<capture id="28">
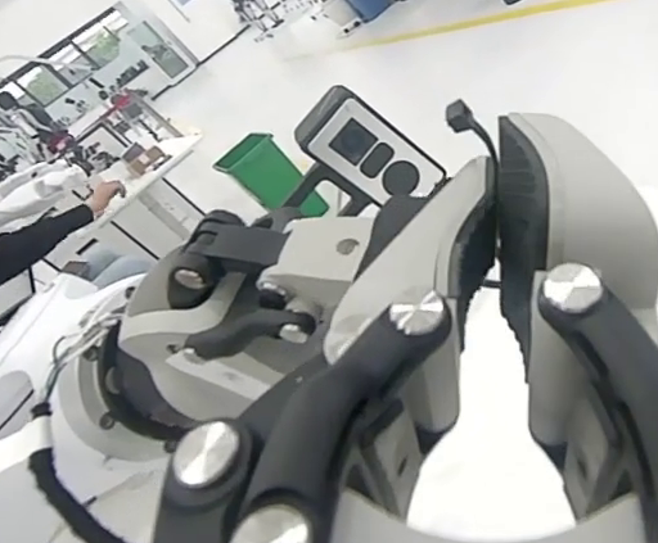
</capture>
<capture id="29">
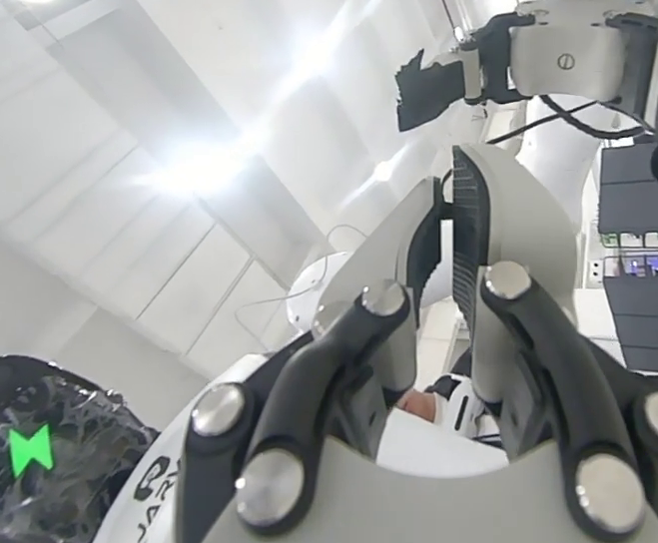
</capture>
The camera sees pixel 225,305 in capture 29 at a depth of 4.87 m.
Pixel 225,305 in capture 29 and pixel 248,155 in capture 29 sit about 1.48 m from each other.
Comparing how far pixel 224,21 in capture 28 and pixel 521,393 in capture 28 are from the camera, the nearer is pixel 521,393 in capture 28.
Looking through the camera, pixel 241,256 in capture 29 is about 4.87 m away.
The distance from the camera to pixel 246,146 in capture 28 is 2.66 m.
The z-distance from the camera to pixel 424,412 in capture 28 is 0.09 m.
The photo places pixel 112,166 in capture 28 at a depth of 2.85 m.
